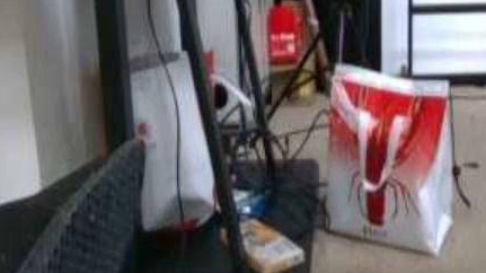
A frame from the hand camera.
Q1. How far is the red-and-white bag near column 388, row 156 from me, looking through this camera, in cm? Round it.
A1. 127 centimetres.

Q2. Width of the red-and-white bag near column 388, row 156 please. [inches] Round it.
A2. 12 inches.

